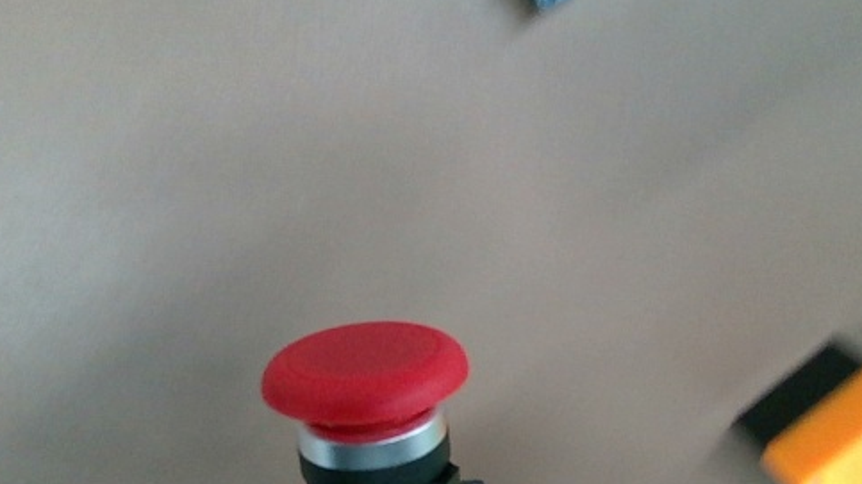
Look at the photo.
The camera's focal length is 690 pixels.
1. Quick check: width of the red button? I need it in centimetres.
3.8 cm.
